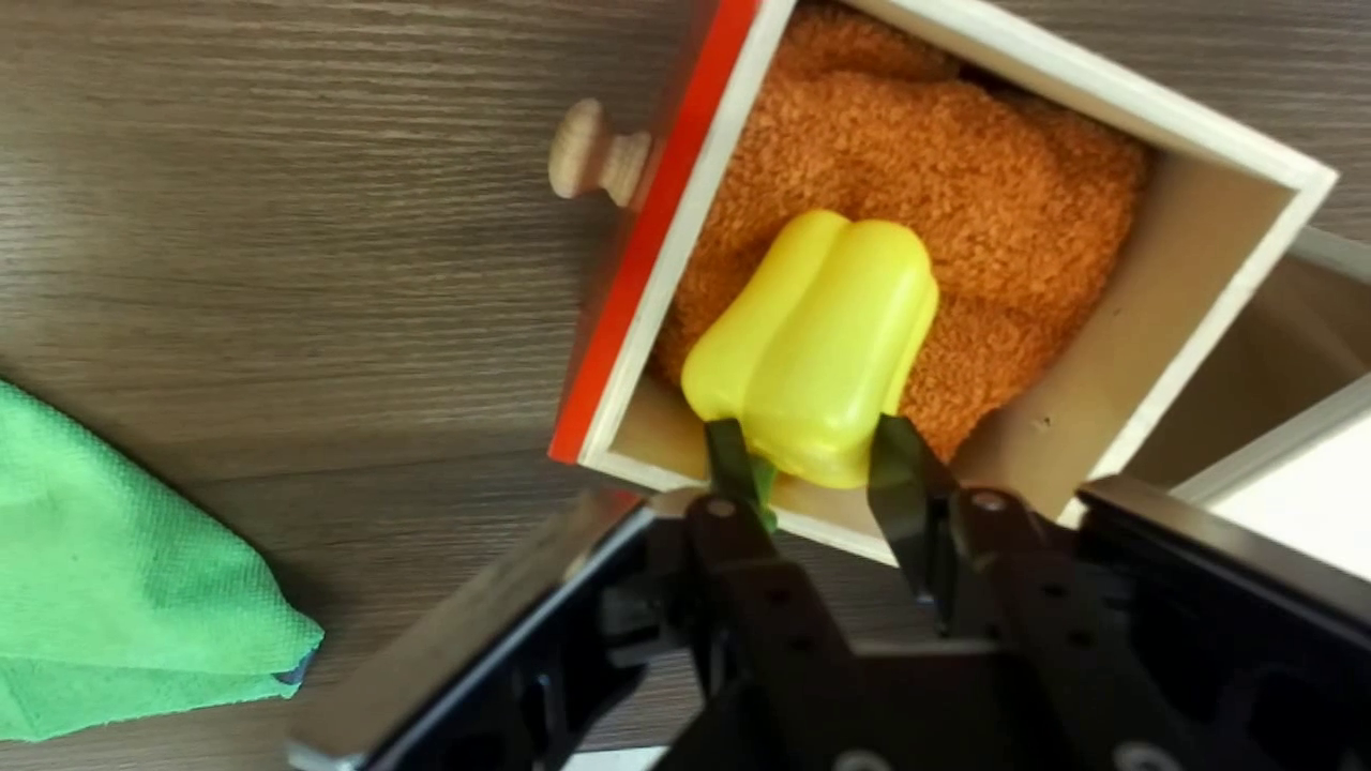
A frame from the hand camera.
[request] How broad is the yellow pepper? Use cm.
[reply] 4.1 cm.
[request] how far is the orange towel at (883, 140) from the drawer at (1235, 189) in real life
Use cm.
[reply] 7.6 cm.
